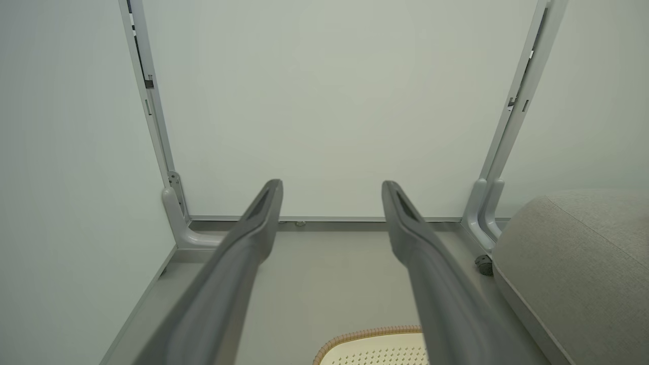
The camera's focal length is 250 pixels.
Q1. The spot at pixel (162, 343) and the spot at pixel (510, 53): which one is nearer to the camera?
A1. the spot at pixel (162, 343)

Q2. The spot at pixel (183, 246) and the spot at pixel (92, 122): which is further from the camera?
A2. the spot at pixel (183, 246)

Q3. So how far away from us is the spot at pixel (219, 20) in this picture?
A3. 55.5 centimetres

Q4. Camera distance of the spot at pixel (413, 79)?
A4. 64.9 centimetres

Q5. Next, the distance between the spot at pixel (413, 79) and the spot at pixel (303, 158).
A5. 36.7 centimetres

